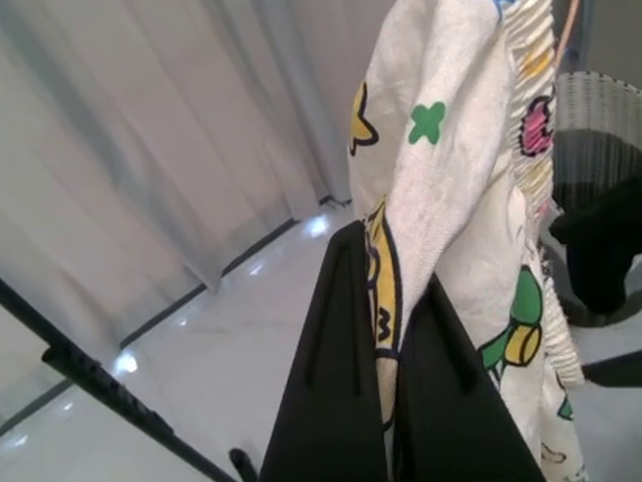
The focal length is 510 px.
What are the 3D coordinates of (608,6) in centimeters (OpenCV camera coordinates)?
(89.9, -73.1, 157.2)

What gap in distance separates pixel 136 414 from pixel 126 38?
93.9 cm

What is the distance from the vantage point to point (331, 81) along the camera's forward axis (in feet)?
5.298

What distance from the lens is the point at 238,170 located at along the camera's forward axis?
1608mm

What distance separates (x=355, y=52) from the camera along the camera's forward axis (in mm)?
1615

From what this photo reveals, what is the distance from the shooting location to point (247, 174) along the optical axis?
163.5 cm

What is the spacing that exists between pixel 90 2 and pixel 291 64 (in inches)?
20.91

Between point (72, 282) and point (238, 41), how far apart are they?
0.841 m

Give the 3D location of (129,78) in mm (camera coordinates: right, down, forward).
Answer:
(-489, -416, 1308)

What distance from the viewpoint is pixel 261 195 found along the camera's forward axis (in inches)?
66.82

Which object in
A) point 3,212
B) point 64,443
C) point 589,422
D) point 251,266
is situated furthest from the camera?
point 251,266

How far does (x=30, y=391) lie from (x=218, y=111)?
1.043 meters

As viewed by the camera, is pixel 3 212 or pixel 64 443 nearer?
pixel 3 212

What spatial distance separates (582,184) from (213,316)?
1.144 meters

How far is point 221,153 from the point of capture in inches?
60.95

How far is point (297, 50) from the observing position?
4.796 feet

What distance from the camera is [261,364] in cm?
144.2

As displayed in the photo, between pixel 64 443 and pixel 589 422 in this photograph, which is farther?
pixel 64 443

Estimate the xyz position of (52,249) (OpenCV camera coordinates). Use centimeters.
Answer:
(-74.4, 2.4, 140.5)

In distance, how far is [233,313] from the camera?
161.0 centimetres

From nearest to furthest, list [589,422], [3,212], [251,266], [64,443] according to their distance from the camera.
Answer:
[589,422] → [3,212] → [64,443] → [251,266]

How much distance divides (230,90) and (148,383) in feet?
2.959

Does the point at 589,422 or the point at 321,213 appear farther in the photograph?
the point at 321,213
